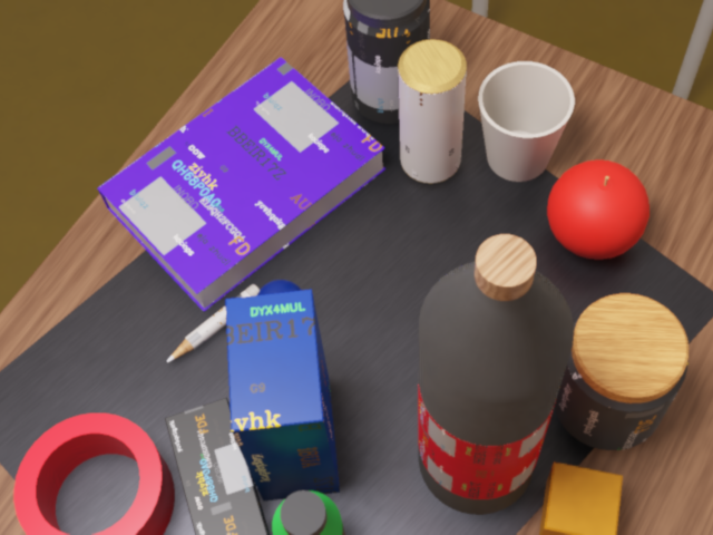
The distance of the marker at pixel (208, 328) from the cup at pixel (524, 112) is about 33 cm.
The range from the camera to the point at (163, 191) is 89 cm.
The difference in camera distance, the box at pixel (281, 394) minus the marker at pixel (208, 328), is -19 cm.
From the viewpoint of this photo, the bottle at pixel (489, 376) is 57 cm away.
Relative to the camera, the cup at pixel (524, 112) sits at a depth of 92 cm.
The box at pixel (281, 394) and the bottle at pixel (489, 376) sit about 16 cm from each other.
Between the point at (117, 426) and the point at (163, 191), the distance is 22 cm.
